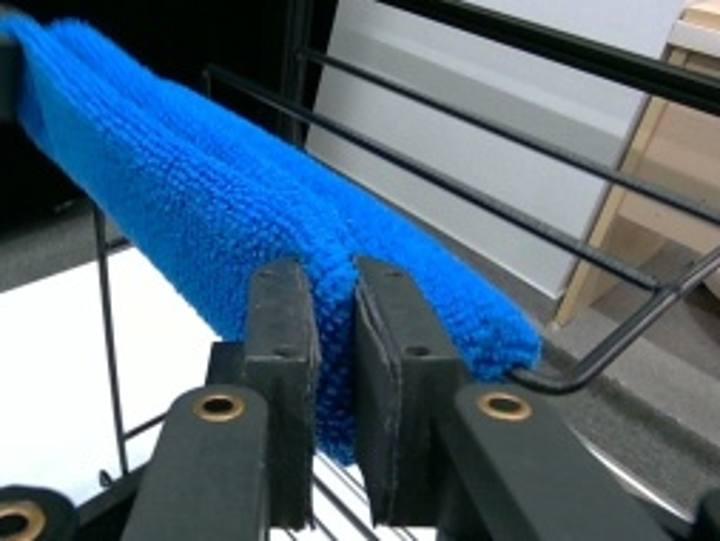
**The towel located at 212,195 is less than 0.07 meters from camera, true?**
No

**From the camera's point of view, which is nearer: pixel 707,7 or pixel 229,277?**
Pixel 229,277

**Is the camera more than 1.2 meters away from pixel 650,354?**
Yes

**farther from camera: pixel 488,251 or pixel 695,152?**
Pixel 488,251

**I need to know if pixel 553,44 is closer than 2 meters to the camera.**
Yes

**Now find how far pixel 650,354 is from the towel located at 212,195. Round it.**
1.64 meters

